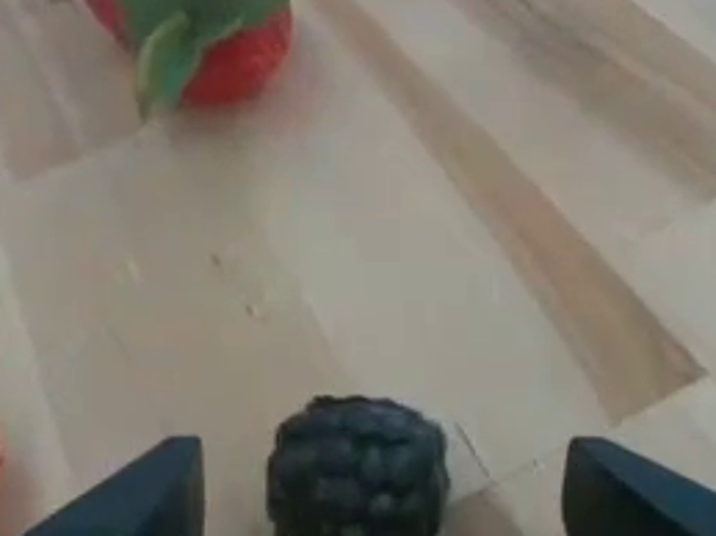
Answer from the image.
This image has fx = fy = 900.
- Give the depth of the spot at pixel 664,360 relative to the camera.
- The spot at pixel 664,360 sits about 0.130 m away.
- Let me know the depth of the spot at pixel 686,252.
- 0.142 m, roughly.
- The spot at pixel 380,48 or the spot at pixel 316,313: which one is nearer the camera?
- The spot at pixel 316,313, it seems.
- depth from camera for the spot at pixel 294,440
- The camera is 0.109 m from the spot at pixel 294,440.
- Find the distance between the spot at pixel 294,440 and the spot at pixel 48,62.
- They're about 0.128 m apart.
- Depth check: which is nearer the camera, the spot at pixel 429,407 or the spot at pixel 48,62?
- The spot at pixel 429,407 is closest.
